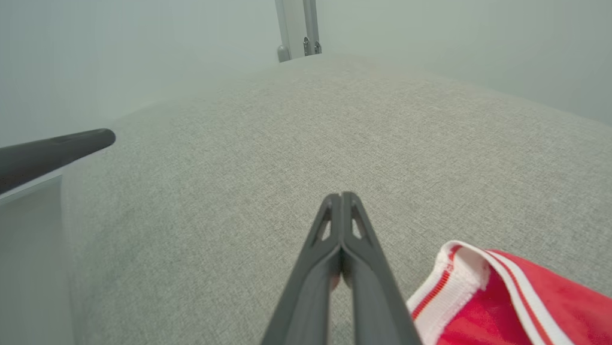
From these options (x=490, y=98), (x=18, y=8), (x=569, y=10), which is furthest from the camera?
(x=18, y=8)

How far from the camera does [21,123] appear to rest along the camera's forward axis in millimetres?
597

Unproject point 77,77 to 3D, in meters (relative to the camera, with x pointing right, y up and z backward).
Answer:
(-0.491, 0.205, -0.661)

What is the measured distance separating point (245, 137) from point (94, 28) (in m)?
0.582

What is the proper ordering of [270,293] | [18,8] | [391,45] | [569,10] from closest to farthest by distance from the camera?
1. [270,293]
2. [569,10]
3. [18,8]
4. [391,45]

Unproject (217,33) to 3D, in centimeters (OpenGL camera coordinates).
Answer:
(-24.3, 38.2, -83.4)

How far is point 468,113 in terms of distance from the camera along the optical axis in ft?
0.946

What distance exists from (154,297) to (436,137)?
0.252 meters

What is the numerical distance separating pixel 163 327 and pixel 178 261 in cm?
4.4

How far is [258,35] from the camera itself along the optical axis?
0.919 metres

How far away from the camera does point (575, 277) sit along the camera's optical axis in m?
0.144

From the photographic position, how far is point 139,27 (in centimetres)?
70.8

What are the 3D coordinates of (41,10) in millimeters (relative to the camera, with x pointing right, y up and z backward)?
(-503, 307, -576)

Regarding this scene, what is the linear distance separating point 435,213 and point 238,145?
0.198 meters

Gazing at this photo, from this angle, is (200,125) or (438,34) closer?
(200,125)

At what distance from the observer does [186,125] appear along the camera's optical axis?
1.177ft

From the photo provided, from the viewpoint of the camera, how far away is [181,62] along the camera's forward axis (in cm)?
80.7

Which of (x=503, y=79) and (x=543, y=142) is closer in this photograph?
(x=543, y=142)

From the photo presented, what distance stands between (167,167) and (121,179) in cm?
4.7

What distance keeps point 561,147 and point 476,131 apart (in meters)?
0.068

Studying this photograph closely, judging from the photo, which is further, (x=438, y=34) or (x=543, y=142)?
(x=438, y=34)

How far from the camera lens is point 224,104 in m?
0.387

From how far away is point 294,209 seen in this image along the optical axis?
0.219m
